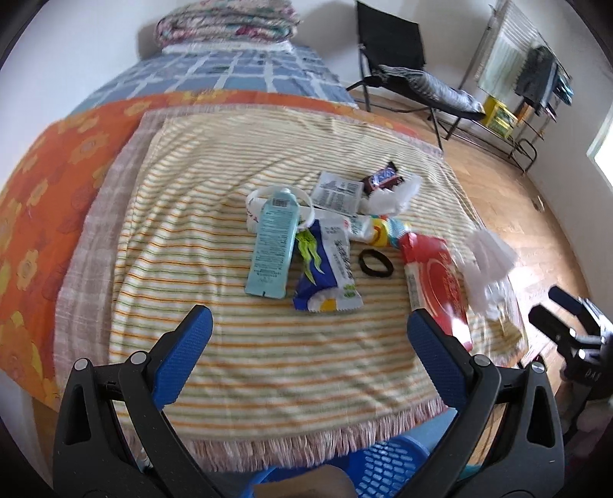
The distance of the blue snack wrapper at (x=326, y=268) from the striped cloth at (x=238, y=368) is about 0.118 m.
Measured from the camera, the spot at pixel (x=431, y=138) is 1.375 m away.
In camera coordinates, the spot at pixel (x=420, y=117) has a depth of 1.587 m.
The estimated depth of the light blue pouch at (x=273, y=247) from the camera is 0.215 m.
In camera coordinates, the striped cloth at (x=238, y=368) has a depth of 0.167 m.
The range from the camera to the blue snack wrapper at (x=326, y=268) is 0.215 m.
